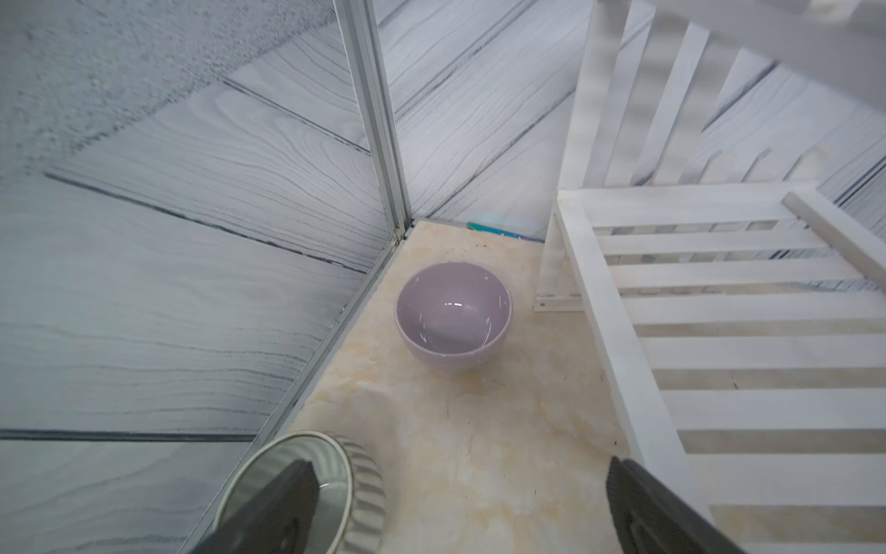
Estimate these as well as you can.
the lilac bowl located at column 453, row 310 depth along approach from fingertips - 0.239 metres
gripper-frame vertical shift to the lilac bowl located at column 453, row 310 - 0.087 metres down
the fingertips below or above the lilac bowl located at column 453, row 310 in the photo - below
